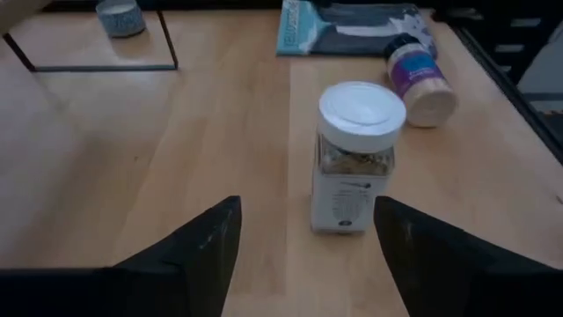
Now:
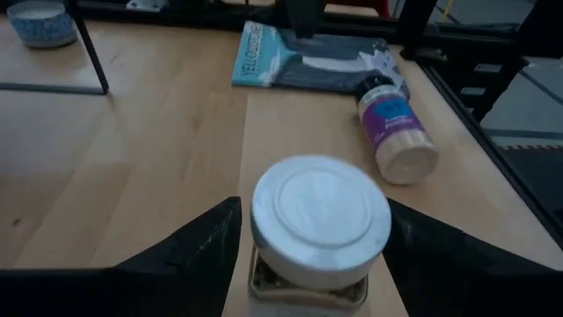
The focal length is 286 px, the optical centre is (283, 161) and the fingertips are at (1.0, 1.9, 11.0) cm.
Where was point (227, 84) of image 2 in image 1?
[272, 54]
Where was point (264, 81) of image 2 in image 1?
[303, 50]
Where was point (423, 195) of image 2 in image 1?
[444, 137]
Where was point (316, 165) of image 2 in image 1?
[356, 87]
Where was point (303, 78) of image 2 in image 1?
[337, 45]
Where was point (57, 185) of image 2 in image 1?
[149, 146]
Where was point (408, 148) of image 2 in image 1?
[428, 93]
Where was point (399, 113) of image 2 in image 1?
[423, 66]
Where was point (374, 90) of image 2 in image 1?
[401, 48]
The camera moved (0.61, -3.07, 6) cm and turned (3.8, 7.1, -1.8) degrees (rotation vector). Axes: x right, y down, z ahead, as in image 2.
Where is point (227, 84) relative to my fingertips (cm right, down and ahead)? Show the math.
Same point in image 1: (272, 54)
Lens distortion: small
With the camera's turn undone = (272, 54) rotated by (-3.8, -7.1, 1.8) degrees = (240, 73)
Disparity in x = 240 − 227 = 13 px
Pixels from centre = 240 − 283 = -43 px
Depth = (focal length × move right − pixels from centre × move ahead) / disparity = (286 × 0.61 − (-43) × 6) / 13 = (174.46 − (-258)) / 13 = 432.46 / 13 = 33.3 cm
Right of the camera = (x − centre x) × depth / focal length = (227 − 283) × 33.3 / 286 = -6.5 cm
Down from the camera = (y − centre y) × depth / focal length = (84 − 161) × 33.3 / 286 = -9.0 cm
From the fingertips = (right, down, depth) − fingertips = (-6.5, -9.0, 33.3) − (1.0, 1.9, 11.0) = (-7.5, -10.9, 22.3) cm
Would the fingertips close on that exact spot? no
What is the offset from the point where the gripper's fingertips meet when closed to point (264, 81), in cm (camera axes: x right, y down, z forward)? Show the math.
Same point in image 1: (303, 50)
Lens distortion: small
With the camera's turn undone = (303, 50) rotated by (-3.8, -7.1, 1.8) degrees = (271, 72)
Disparity in y = 72 − 81 = -9 px, too small to triangulate
Estimated depth ≈ 33.6 cm
Right of the camera = (x − centre x) × depth / focal length = (264 − 283) × 33.6 / 286 = -2.2 cm
Down from the camera = (y − centre y) × depth / focal length = (81 − 161) × 33.6 / 286 = -9.4 cm
From the fingertips = (right, down, depth) − fingertips = (-2.2, -9.4, 33.6) − (1.0, 1.9, 11.0) = (-3.2, -11.3, 22.6) cm
Would the fingertips close on that exact spot? no
